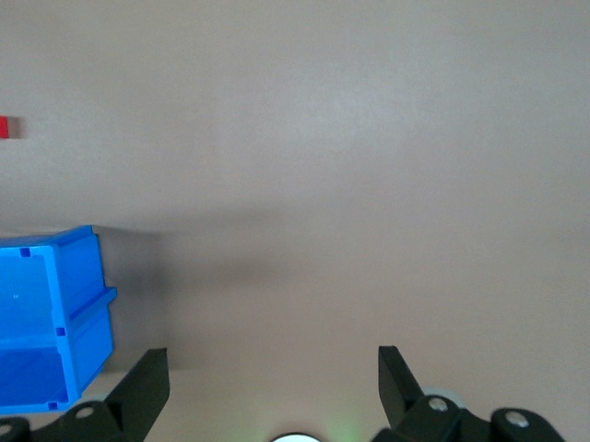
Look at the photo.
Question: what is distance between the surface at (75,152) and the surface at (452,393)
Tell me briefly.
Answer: Approximately 818 mm.

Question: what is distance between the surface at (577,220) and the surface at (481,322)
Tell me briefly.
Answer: Approximately 249 mm.

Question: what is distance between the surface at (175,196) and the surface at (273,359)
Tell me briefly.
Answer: Approximately 349 mm.

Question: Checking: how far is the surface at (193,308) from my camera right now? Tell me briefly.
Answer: Around 647 mm.

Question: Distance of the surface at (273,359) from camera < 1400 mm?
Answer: yes

